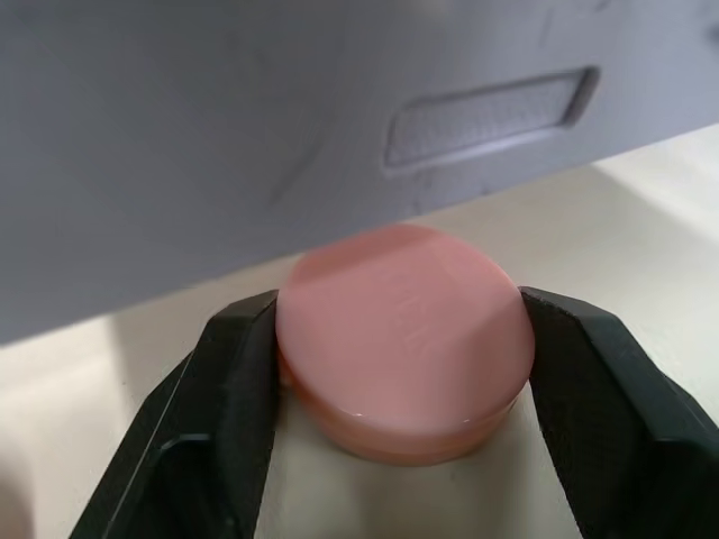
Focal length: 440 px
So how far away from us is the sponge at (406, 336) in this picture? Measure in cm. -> Maybe 8.1 cm.
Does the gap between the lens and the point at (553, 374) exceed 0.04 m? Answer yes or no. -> Yes.
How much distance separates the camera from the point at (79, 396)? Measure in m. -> Maybe 0.094 m.
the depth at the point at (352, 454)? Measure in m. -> Somewhere near 0.088 m.
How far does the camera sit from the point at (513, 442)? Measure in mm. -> 92 mm, roughly.
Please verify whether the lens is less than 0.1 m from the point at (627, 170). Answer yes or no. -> No.
